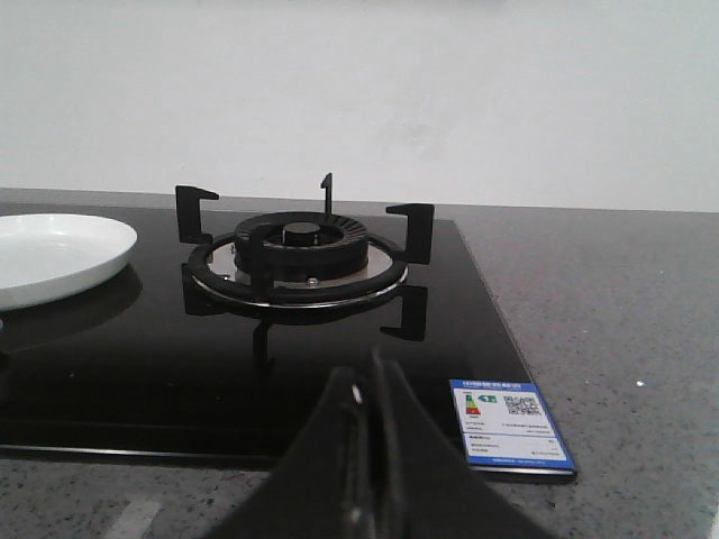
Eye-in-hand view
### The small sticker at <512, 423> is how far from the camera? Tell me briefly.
Looks like 266 mm.

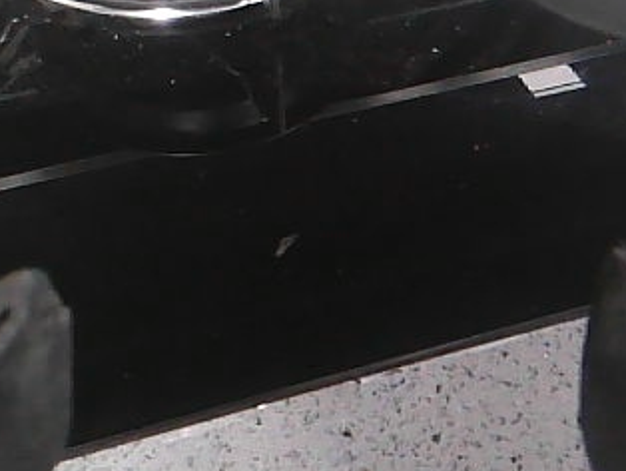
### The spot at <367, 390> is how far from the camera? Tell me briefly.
Looks like 279 mm.

